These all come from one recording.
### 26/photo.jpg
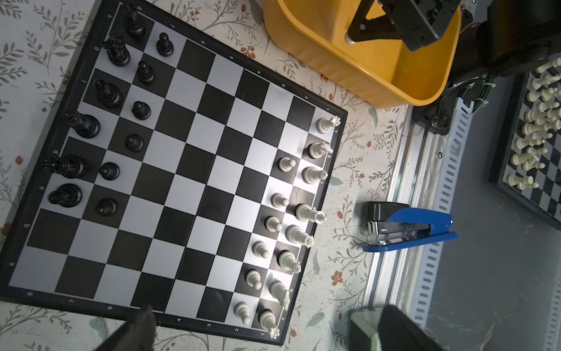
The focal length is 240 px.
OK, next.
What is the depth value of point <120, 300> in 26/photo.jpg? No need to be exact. 22 centimetres
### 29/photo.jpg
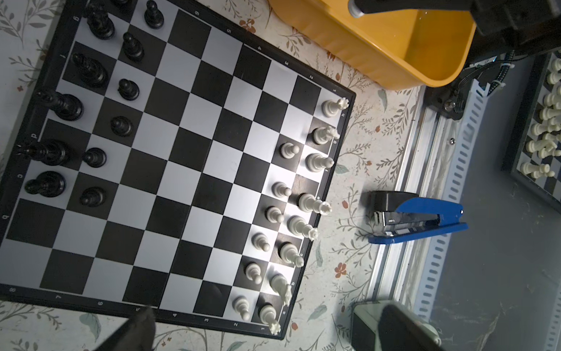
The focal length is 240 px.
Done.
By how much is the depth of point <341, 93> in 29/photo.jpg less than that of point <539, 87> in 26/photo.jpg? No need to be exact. 17 centimetres
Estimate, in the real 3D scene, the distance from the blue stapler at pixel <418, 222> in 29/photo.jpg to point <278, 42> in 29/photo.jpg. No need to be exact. 28 centimetres
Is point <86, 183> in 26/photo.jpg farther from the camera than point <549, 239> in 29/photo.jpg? nope
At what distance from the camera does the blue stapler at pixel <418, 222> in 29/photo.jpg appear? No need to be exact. 34 centimetres
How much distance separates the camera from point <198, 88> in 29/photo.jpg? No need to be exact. 23 centimetres
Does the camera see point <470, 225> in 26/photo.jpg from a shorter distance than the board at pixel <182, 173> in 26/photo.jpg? nope
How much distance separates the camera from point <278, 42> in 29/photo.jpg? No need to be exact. 28 centimetres
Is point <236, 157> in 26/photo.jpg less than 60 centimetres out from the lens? yep
